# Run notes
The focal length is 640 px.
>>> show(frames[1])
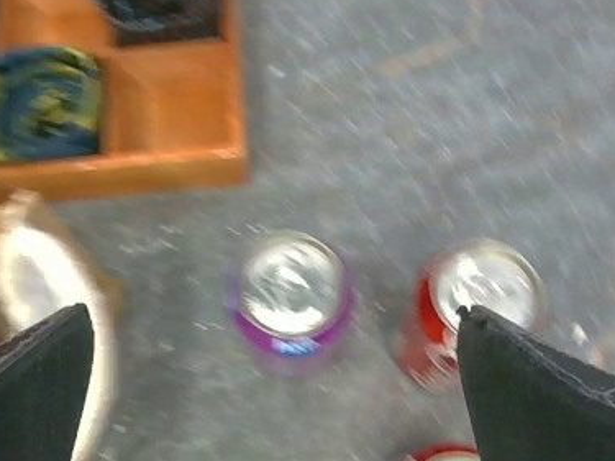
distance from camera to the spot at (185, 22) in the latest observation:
431 mm.
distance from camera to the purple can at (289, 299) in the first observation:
315 mm.
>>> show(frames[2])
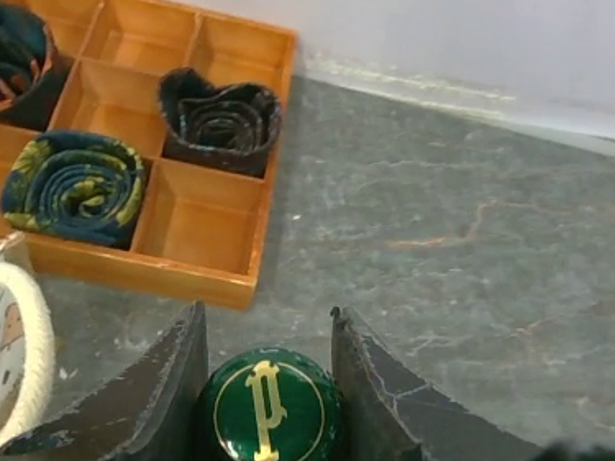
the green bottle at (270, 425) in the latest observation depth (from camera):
113 mm.
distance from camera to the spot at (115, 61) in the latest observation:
575 mm.
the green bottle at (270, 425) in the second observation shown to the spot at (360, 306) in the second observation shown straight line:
397 mm.
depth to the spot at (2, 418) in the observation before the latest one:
98 mm.
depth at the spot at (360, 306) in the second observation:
507 mm.
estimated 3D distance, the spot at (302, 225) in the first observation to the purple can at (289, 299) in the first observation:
141 mm.
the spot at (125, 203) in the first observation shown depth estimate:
455 mm.
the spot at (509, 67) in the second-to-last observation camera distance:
502 mm.
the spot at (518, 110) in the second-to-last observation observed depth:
487 mm.
